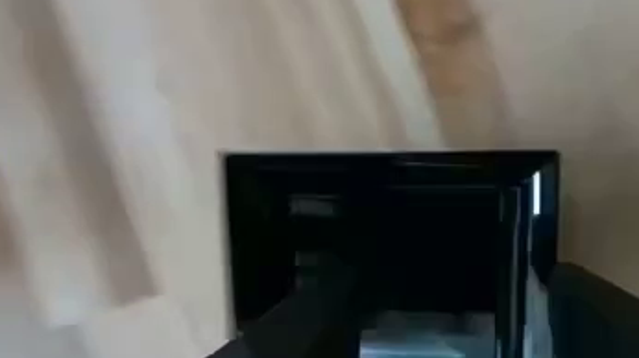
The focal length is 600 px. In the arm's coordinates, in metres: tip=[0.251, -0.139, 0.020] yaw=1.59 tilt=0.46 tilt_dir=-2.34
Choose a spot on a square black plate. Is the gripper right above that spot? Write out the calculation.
Square black plate: pixel (433, 222)
Going straight down, the gripper lands at: (479, 282)
Error right in the picture ≈ -0.010 m
Error up in the picture ≈ 0.012 m
Picture right, in the arm's axes = (cos(yaw), sin(yaw)) = (cos(1.59), sin(1.59)) = (-0.019, 1.000)
Picture up, in the arm's axes = (-sin(yaw), cos(yaw)) = (-1.000, -0.019)
Move = error right * picture right + error up * picture up = -0.010 * (-0.019, 1.000) + 0.012 * (-1.000, -0.019) = (-0.012, -0.010) m
Target = tip + move = (0.251, -0.139) + (-0.012, -0.010) = (0.239, -0.149) m
Length of the move = sqrt((-0.012)^2 + (-0.010)^2) = 0.016 m
Lined up (within 0.02 m)? 0.016 < 0.02, so yes
